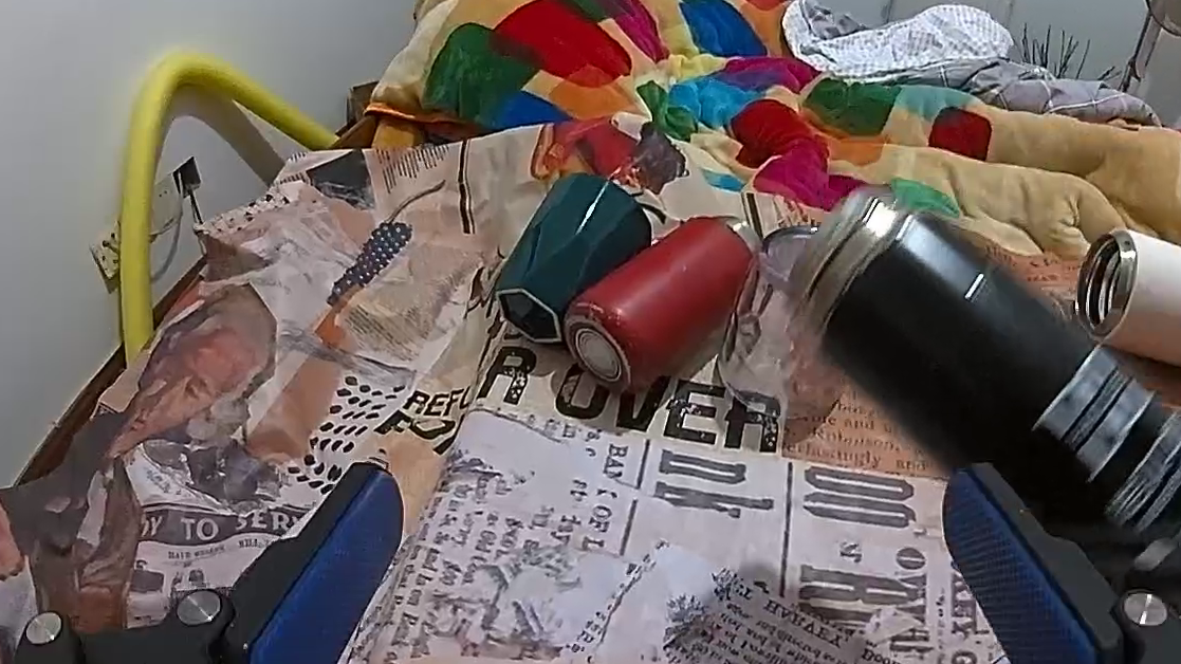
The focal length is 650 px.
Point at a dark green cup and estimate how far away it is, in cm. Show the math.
Position in the image: (586, 227)
Endpoints: (505, 317), (624, 190)
Size in pixels = sqrt((624 - 505)^2 + (317 - 190)^2) = 174 px
True size ≈ 10.2 cm
Depth = focal length * true size / size in pixels = 650 * 10.2 / 174 = 38.1 cm
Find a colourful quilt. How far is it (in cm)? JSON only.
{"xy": [556, 36], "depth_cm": 75.7}
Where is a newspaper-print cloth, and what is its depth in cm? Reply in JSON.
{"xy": [674, 651], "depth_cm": 24.8}
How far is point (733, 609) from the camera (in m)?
0.265
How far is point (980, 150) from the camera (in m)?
0.788
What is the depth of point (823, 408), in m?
0.353
